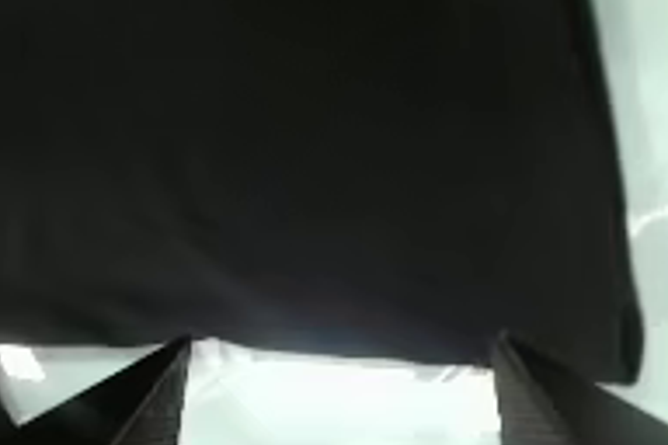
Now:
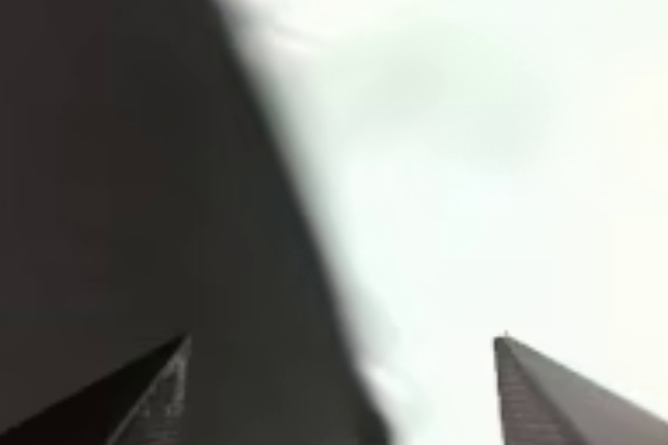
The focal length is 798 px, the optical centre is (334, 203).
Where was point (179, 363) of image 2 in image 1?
on the gripper
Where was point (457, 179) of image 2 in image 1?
out of view
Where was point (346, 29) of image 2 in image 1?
out of view
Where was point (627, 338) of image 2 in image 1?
out of view
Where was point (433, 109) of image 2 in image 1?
out of view
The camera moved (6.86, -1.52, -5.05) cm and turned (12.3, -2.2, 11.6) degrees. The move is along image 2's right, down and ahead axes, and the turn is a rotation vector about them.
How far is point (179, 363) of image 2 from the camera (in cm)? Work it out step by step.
In image 1: it moves with the camera, so can't triangulate
Estimated depth ≈ 18.1 cm
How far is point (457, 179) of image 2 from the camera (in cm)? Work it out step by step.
In image 1: out of view, so can't triangulate
Estimated depth ≈ 24.1 cm
